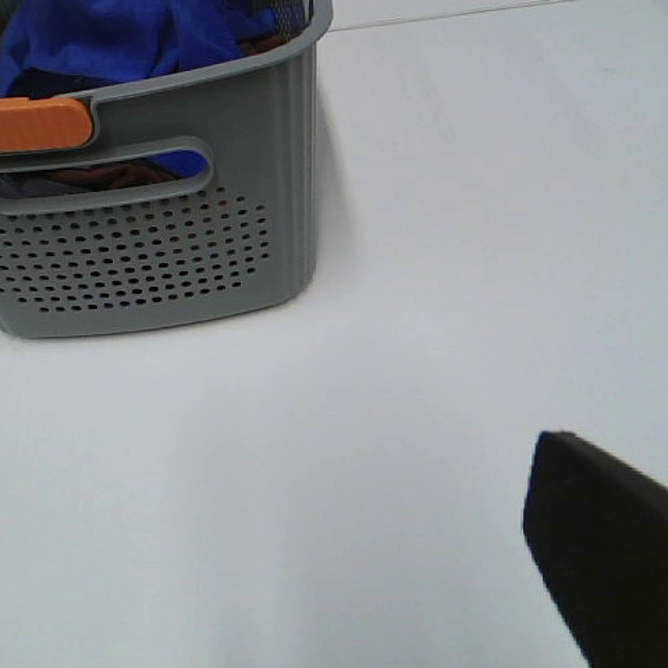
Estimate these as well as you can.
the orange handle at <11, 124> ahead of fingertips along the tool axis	22.1 cm
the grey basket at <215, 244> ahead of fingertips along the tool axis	29.1 cm
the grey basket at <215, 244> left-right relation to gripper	left
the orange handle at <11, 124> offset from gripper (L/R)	left: 10.8 cm
